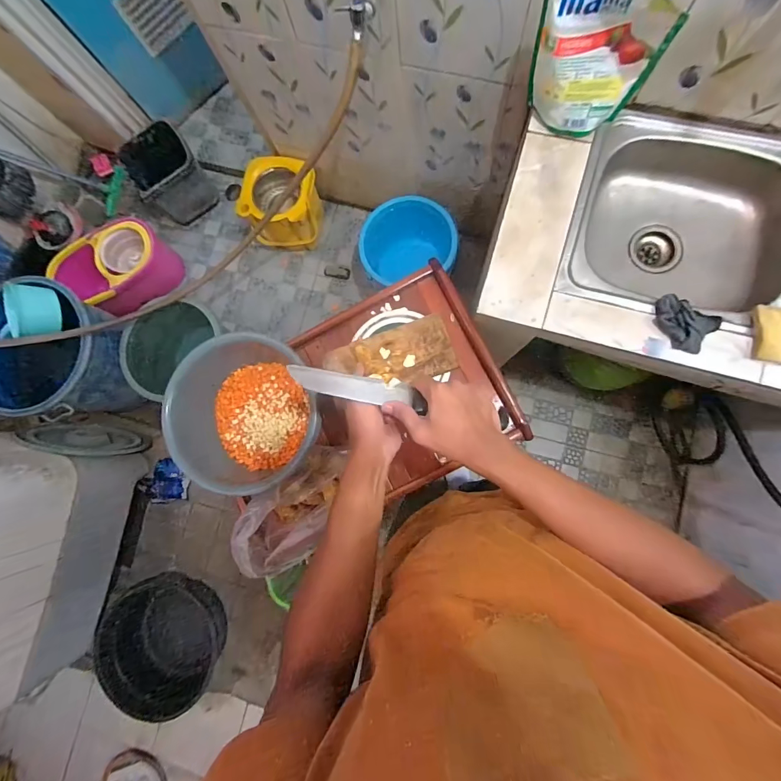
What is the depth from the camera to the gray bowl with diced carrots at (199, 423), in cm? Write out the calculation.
Opposite edges: (241, 332), (241, 497)
Actual size across the view ~ 33.7 cm
Size in pixels = 497 - 332 = 165 px
Focal length ~ 390 px
Depth = focal length * actual size / size in pixels = 390 * 33.7 / 165 = 79.7 cm
